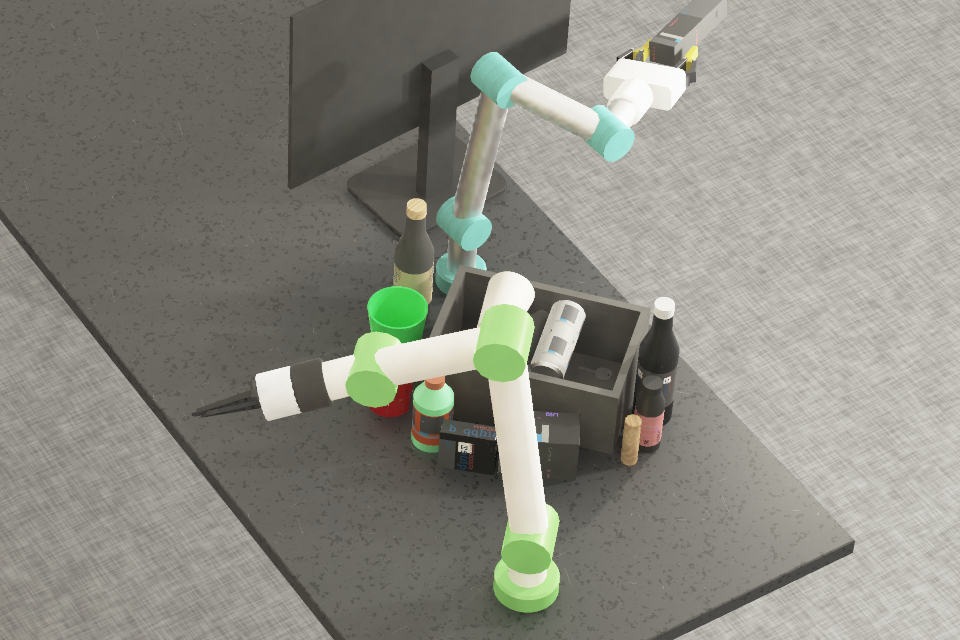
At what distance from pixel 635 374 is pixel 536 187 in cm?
166.2

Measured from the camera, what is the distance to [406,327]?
5.313 meters

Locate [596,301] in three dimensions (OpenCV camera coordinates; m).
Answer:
(0.176, -0.028, 5.351)

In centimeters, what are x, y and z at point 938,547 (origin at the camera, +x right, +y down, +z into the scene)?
(82.0, 40.7, 633.8)

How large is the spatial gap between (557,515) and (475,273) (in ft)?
1.675

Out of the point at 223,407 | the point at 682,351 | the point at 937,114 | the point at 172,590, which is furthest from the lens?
the point at 937,114

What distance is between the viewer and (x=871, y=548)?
6.329 meters

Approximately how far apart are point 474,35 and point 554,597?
3.169 ft

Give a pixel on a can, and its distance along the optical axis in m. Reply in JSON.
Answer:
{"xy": [558, 339], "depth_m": 5.285}

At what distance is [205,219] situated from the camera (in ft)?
18.419

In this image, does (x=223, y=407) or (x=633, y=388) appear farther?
(x=633, y=388)

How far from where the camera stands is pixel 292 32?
5.236 metres

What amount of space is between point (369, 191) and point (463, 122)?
1450mm

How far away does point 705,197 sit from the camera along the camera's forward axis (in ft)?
22.868

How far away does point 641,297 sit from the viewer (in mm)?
6760

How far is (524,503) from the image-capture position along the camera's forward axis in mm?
4929

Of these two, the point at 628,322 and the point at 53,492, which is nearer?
the point at 628,322

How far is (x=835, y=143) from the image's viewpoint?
710.3cm

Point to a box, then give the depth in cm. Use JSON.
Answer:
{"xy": [686, 31], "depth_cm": 552.3}
